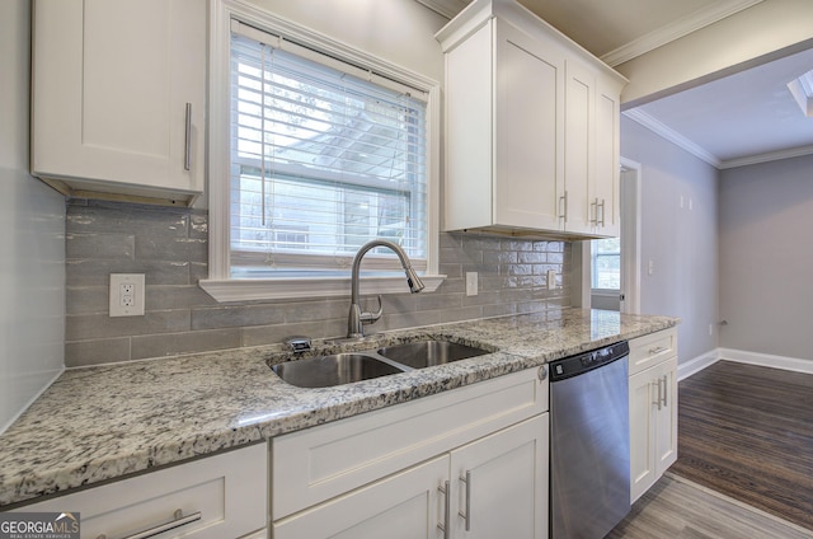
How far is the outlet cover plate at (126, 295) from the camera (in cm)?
105.5
